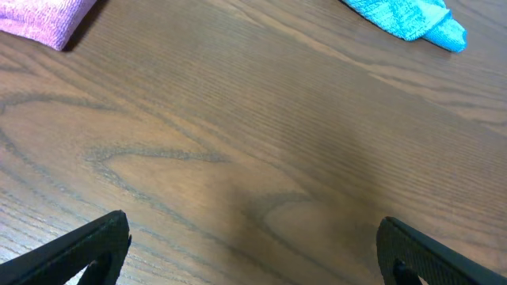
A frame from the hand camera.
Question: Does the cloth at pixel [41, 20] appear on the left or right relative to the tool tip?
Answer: Left.

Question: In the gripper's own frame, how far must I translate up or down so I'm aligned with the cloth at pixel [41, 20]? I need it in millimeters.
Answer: Up: 75 mm.

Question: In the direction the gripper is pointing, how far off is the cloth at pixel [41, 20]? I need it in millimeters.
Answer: About 184 mm.

